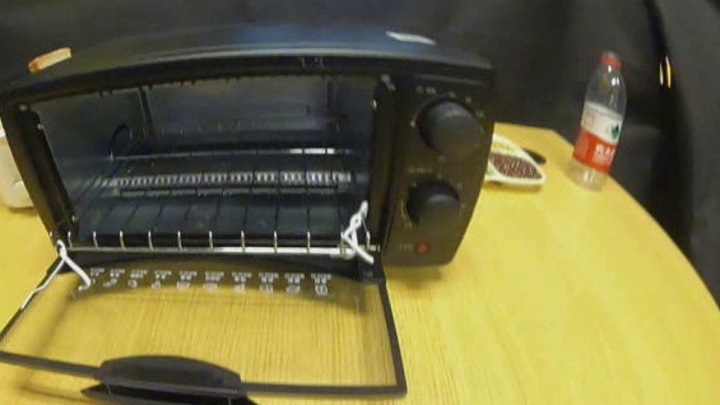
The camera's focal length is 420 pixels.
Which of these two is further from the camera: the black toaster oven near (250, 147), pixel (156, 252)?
The black toaster oven near (250, 147).
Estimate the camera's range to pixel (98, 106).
32.6 cm.
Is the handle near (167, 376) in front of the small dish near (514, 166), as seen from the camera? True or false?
True.
